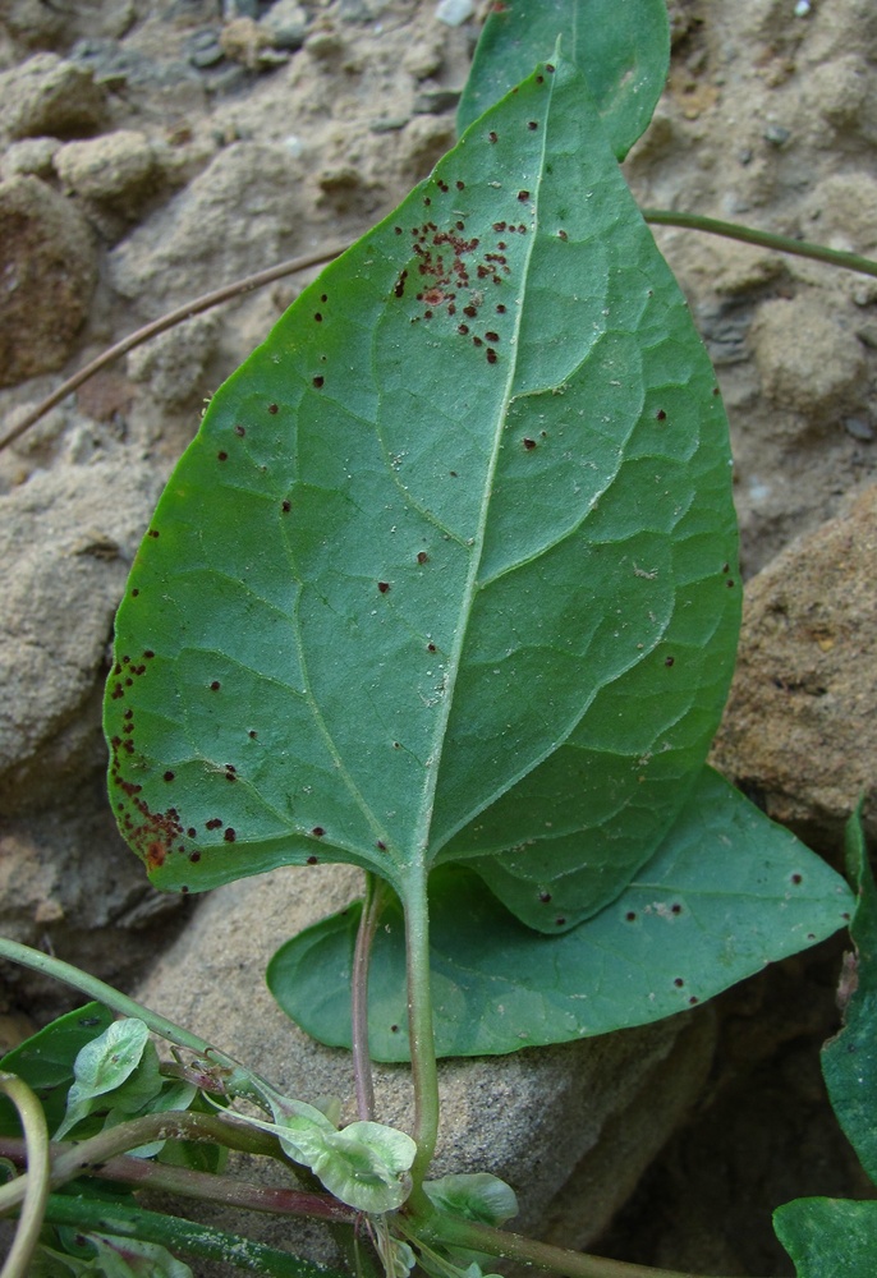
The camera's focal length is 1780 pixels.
i need the depth for the smaller green leaf @ x=595, y=962
=> about 150 mm
In this picture, how far from the camera is the rough gray rock @ x=474, y=1095?
=> about 149 mm
Is the separation between the arrow-shaped leaf @ x=445, y=543 and the camera under 60 mm?
=> no
From where this photo was taken, how far away is point x=389, y=663?
=> about 144 mm
